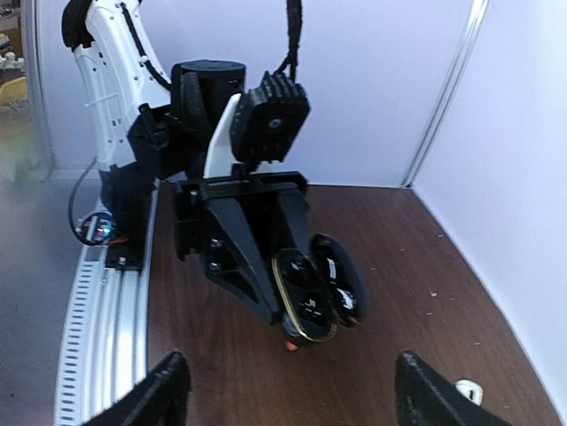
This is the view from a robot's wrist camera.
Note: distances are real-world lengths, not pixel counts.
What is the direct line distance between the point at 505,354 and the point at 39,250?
Approximately 91.8 cm
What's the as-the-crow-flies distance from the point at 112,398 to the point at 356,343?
Approximately 36.6 cm
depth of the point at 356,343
Approximately 43.5 cm
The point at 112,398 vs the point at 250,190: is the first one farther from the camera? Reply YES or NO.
YES
